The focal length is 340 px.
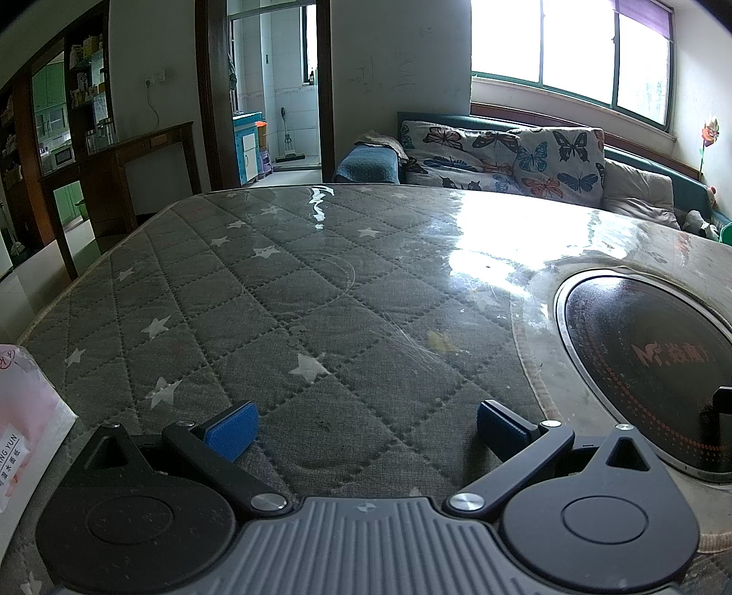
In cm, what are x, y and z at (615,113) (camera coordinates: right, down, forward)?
(189.0, -161.4, 164.9)

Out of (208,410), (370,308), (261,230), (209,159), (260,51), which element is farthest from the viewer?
(260,51)

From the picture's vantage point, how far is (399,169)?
1431 millimetres

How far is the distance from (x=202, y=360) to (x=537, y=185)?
1738mm

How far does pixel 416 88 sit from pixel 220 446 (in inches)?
77.81

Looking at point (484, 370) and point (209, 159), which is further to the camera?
point (209, 159)

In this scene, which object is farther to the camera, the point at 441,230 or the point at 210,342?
the point at 441,230

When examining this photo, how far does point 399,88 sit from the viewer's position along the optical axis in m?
1.524

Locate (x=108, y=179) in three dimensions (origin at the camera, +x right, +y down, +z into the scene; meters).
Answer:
(-1.961, -1.097, 1.791)

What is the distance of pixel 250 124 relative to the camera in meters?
2.636

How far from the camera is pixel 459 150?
1.466 metres

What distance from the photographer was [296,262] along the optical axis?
0.882 ft

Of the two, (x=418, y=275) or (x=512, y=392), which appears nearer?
(x=512, y=392)

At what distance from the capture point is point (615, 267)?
28.5 cm

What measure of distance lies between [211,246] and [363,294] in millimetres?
176

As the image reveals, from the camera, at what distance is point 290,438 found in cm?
14.3

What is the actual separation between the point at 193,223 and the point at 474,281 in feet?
1.067

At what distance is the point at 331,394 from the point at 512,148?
174.6cm

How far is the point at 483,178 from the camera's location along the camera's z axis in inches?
56.53

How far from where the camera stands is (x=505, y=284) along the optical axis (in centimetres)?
24.8

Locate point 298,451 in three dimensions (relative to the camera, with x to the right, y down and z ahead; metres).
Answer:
(-0.030, 0.056, 0.138)

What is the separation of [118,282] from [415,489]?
30.3cm

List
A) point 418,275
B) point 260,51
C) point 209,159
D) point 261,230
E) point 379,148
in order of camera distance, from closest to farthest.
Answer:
1. point 418,275
2. point 261,230
3. point 379,148
4. point 209,159
5. point 260,51
